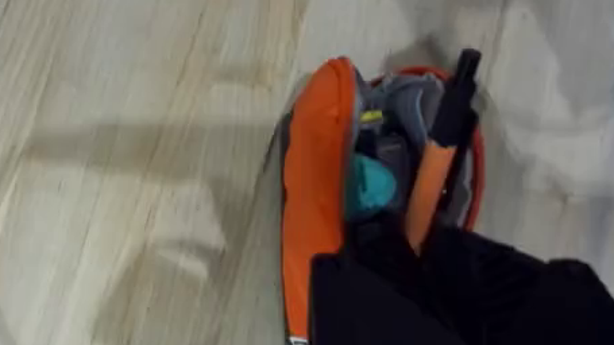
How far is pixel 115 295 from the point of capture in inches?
11.32

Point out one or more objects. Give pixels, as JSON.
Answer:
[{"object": "orange pen", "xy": [435, 154]}]

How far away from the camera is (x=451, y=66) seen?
340mm

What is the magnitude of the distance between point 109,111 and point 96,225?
69 mm

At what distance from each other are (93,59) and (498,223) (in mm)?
281

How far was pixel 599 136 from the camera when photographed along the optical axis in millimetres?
357

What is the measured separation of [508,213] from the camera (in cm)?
33.9

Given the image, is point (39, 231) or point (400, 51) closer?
point (39, 231)

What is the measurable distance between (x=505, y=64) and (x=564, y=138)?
0.068 metres

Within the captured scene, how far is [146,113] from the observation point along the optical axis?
0.983 feet

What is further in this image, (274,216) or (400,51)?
(400,51)

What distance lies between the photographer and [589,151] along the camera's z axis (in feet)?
1.163

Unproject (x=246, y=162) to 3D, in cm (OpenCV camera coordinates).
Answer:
(-3.8, -0.6, 30.8)

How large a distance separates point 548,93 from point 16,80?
34.6 cm

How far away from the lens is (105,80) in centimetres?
29.7

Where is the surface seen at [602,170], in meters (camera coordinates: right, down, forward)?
(0.212, -0.001, 0.355)

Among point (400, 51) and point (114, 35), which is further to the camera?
point (400, 51)

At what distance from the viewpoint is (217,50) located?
0.311m
